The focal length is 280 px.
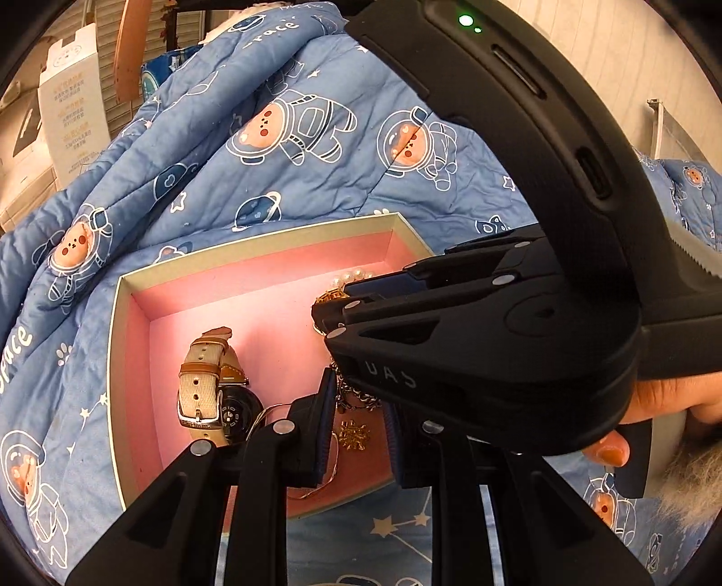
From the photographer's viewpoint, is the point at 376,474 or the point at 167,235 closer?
the point at 376,474

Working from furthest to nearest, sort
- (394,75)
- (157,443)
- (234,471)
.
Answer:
(394,75)
(157,443)
(234,471)

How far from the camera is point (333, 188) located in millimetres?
242

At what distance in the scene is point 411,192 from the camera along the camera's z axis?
264 mm

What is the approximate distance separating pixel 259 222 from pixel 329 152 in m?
0.09

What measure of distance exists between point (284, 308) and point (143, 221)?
16.6 centimetres

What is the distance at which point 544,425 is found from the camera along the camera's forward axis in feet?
0.12

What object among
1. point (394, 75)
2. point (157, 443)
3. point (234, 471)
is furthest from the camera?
point (394, 75)

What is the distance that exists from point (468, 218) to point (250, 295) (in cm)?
24.2

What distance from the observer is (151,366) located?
0.14 meters

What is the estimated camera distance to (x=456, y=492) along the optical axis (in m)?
0.05

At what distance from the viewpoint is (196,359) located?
97 millimetres

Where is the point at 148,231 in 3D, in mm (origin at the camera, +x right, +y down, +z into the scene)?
(-199, -68, 197)

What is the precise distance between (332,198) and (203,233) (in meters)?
0.12

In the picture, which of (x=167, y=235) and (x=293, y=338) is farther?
(x=167, y=235)

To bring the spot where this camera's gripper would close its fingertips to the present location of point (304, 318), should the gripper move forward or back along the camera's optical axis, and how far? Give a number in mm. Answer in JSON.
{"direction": "forward", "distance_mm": 51}

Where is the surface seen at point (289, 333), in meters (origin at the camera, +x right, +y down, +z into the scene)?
(-0.045, 0.019, 0.173)

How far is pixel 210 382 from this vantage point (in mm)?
92

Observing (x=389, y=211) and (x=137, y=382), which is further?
(x=389, y=211)

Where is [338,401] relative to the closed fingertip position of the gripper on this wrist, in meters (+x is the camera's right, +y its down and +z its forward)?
(-0.012, 0.020, 0.019)

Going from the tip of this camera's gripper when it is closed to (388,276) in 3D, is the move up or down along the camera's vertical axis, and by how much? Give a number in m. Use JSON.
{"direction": "up", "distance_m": 0.049}

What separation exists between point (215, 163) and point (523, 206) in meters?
0.36

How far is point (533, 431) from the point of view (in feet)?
0.12

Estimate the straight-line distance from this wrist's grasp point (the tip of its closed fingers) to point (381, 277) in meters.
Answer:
0.05

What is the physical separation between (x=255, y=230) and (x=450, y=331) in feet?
0.71

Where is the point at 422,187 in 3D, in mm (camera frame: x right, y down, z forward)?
(65, -122, 266)

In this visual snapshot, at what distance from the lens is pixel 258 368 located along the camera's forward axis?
0.16 meters
